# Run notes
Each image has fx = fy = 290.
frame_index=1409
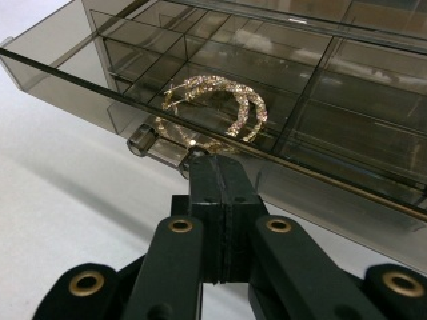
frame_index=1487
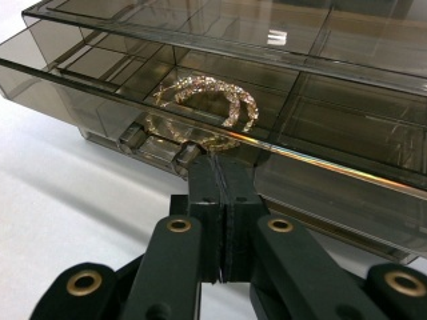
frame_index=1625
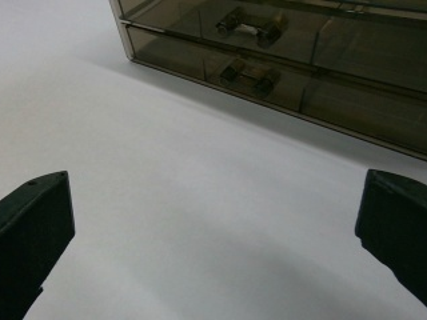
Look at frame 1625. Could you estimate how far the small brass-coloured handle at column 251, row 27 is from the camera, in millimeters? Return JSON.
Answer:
{"answer_mm": 160}
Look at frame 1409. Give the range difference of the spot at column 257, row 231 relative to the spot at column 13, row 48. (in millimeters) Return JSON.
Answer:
{"answer_mm": -73}
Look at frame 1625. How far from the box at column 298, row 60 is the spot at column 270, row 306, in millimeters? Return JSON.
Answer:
{"answer_mm": 124}
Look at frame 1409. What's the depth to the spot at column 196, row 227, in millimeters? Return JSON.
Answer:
{"answer_mm": 71}
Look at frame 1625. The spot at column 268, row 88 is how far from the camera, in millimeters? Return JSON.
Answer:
{"answer_mm": 181}
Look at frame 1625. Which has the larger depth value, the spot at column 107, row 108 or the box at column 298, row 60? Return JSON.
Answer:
{"answer": "spot at column 107, row 108"}
